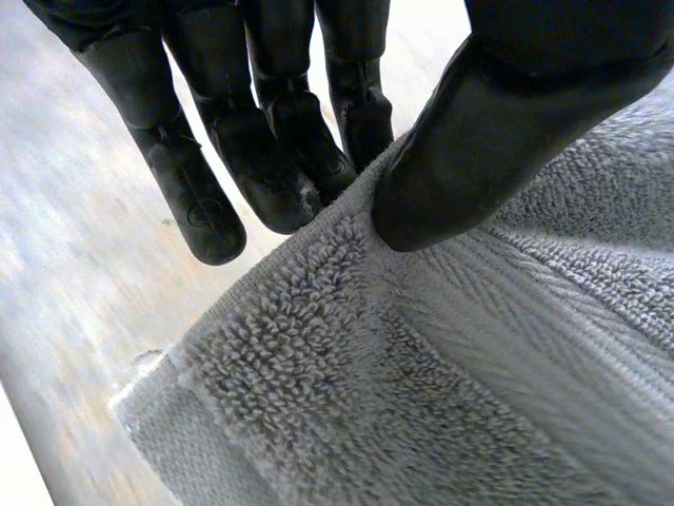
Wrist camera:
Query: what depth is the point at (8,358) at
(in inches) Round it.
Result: 20 in
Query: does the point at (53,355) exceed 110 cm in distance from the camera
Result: no
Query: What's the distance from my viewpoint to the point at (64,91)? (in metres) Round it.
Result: 0.65 m
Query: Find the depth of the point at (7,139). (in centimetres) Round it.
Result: 62 cm
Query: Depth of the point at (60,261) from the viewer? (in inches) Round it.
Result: 22 in
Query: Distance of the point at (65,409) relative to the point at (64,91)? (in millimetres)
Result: 490 mm
